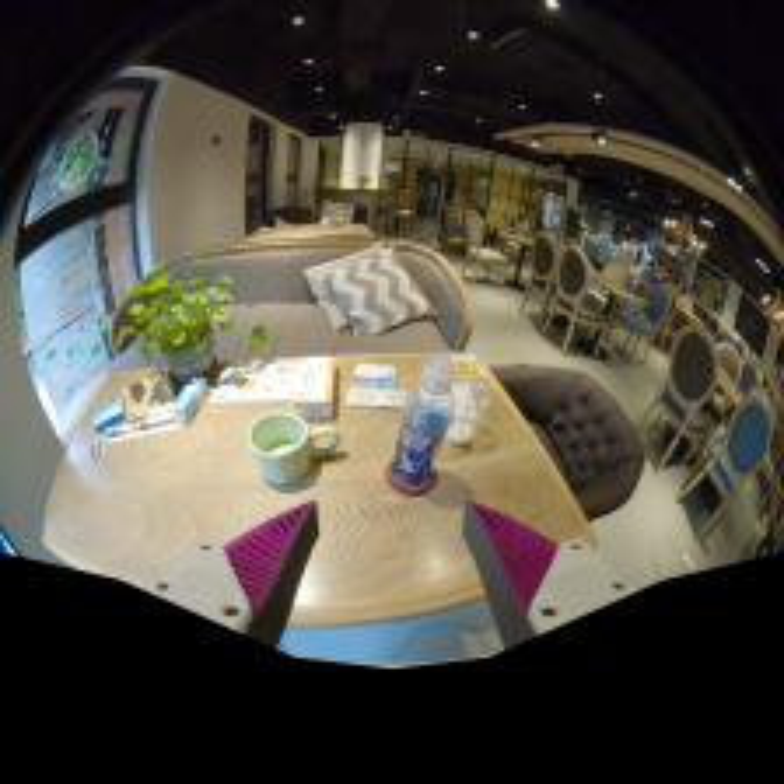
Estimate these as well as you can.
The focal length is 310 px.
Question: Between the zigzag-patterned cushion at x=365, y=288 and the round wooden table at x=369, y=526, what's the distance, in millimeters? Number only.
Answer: 1159

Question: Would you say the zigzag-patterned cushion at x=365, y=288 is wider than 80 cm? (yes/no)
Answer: no

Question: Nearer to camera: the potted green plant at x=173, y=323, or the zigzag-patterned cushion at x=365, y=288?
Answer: potted green plant

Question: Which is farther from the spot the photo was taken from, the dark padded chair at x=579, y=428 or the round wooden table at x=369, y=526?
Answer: dark padded chair

